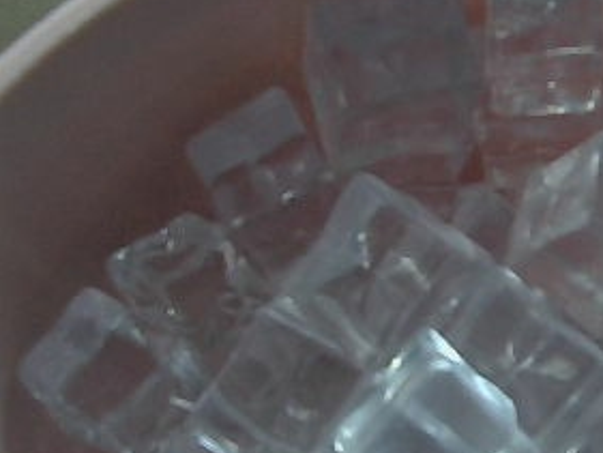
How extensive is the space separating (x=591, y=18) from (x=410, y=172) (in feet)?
0.126

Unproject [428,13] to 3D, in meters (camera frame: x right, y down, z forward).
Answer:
(0.019, -0.033, 0.152)

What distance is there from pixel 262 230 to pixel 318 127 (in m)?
0.020

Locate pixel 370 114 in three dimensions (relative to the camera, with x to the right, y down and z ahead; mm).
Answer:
(11, -18, 160)

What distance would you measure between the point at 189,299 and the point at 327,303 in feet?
0.085

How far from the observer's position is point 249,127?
0.171 m

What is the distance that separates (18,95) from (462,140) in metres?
0.069

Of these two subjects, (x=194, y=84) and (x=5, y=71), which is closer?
(x=5, y=71)

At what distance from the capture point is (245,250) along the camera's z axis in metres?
0.173

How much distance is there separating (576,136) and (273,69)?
0.168 ft

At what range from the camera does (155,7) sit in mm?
132

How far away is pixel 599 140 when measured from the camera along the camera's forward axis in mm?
155

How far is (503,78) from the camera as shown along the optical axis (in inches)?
6.05

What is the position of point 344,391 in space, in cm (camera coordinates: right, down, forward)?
(0.7, 2.7, 16.1)

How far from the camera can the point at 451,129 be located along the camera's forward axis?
0.160 m

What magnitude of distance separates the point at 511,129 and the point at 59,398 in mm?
89

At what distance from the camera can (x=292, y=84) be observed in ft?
0.554

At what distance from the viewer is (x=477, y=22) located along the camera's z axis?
153 millimetres

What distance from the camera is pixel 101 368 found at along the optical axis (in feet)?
0.574
